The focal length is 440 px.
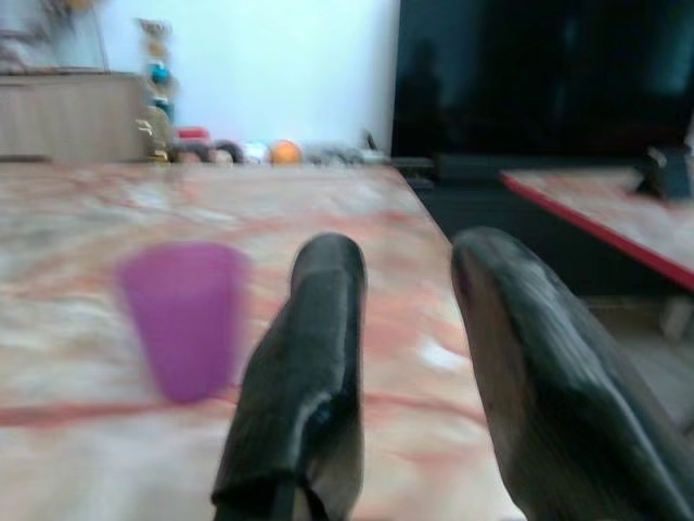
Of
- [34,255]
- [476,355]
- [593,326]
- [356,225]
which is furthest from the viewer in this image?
[356,225]

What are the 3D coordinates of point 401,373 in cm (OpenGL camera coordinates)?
(3.5, -7.7, -29.1)

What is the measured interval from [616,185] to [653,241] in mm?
342

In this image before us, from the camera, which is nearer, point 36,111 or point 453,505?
point 453,505

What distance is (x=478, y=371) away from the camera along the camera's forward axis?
3.56 inches

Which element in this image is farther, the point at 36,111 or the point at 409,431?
the point at 36,111

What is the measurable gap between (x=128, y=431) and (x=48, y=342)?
0.129m

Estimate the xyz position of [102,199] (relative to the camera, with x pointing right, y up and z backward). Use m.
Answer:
(-0.385, 0.093, -0.677)

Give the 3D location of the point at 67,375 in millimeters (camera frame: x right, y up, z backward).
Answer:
(-185, -76, -284)

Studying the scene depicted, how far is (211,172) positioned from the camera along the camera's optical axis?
34.74 inches

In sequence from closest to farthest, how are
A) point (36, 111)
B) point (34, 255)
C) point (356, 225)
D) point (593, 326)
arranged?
point (593, 326)
point (34, 255)
point (356, 225)
point (36, 111)

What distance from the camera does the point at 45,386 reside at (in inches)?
10.76

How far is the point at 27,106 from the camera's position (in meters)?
0.954

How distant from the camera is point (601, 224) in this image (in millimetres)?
600

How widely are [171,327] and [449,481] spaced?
159 mm

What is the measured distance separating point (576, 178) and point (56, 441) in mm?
917

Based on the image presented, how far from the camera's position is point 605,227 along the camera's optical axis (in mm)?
590

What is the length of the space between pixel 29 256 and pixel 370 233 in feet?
1.243

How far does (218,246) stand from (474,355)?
0.204 metres

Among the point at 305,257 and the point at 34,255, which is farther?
the point at 34,255

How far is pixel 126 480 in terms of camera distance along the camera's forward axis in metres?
0.213

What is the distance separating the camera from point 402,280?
42.3 cm

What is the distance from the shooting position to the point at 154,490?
0.209 metres
